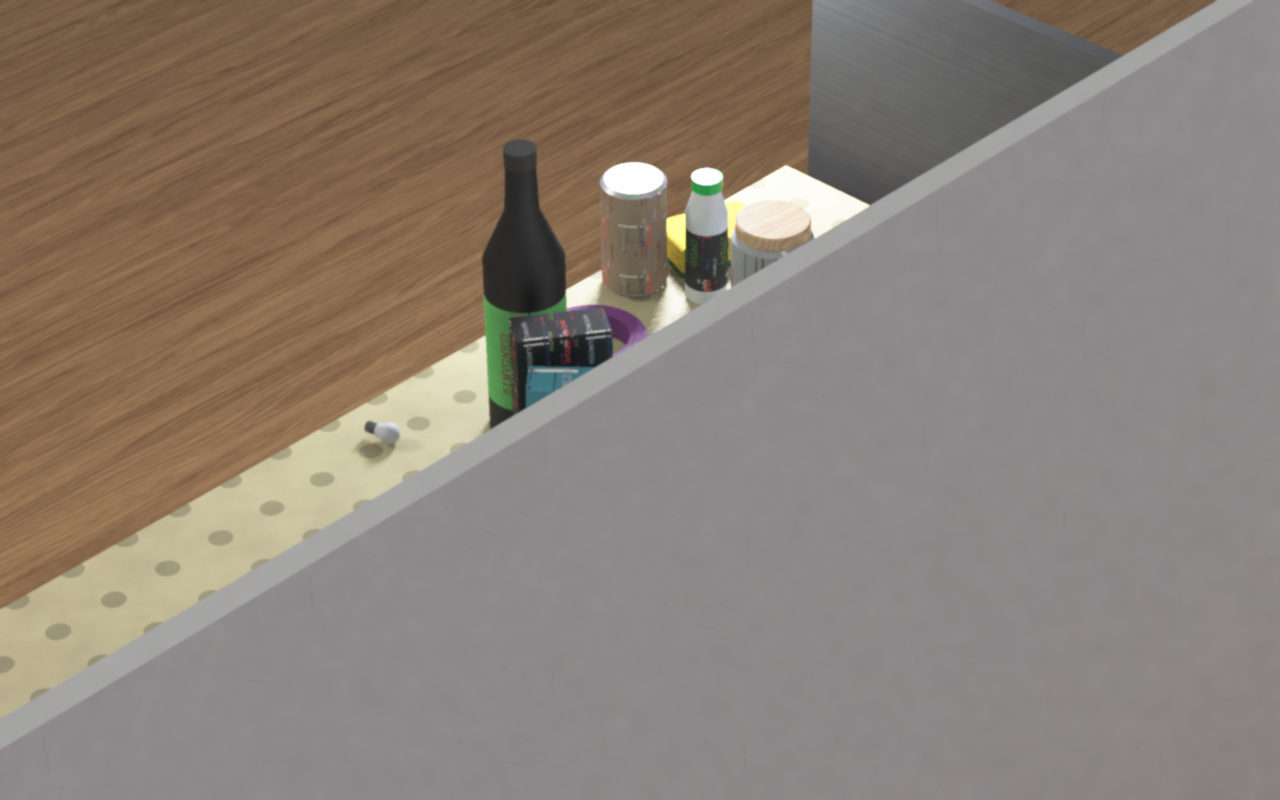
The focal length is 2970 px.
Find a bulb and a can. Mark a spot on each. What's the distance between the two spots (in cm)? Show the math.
Bulb: pixel (383, 431), depth: about 276.3 cm
Can: pixel (633, 229), depth: about 292.1 cm
Gap across the image: about 30.5 cm
Depth gap = 292.1 - 276.3 = 15.8 cm
Straight-line distance = sqrt(gap across the image^2 + depth gap^2) = sqrt(30.5^2 + 15.8^2) = 34.3 cm
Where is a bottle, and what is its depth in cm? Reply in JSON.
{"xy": [706, 238], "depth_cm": 291.5}
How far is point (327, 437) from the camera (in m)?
2.785
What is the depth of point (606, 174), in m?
2.931
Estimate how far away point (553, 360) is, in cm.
259.8
